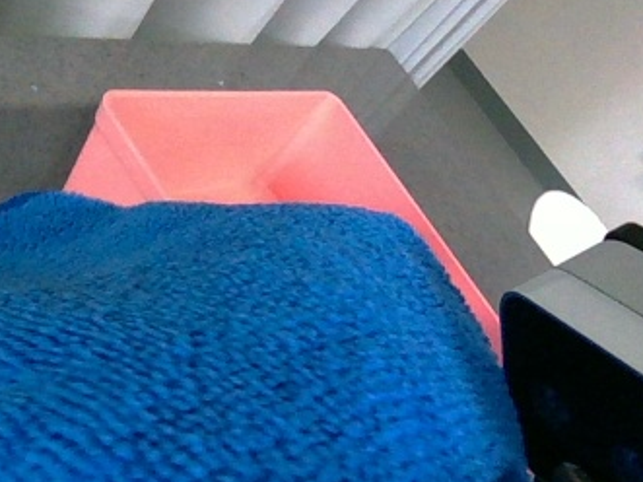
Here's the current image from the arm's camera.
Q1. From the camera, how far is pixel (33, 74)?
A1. 59.4 cm

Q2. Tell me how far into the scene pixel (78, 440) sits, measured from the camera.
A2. 7.0 cm

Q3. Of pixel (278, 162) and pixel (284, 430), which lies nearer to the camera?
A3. pixel (284, 430)

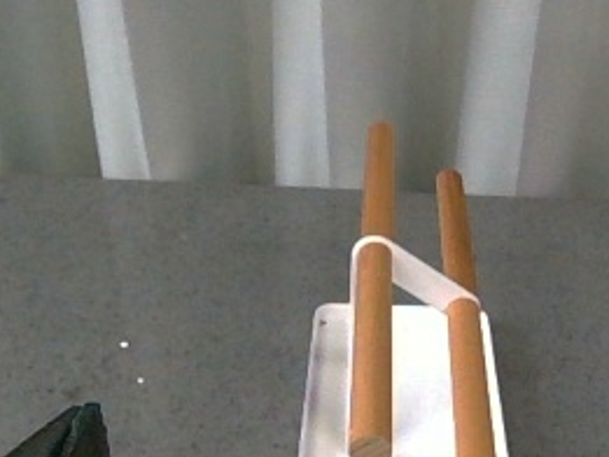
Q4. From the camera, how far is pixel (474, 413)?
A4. 33.8 cm

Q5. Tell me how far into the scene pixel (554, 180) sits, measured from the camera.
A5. 73.3 cm

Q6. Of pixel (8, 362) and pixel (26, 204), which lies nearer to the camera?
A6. pixel (8, 362)

